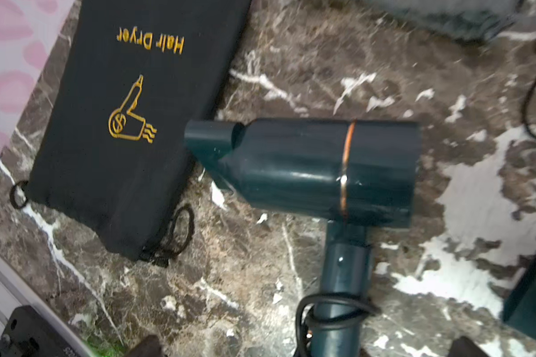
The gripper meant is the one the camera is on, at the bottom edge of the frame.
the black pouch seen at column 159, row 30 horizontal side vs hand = left
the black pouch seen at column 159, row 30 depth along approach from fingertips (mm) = 271
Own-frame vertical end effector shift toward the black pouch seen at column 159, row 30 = up
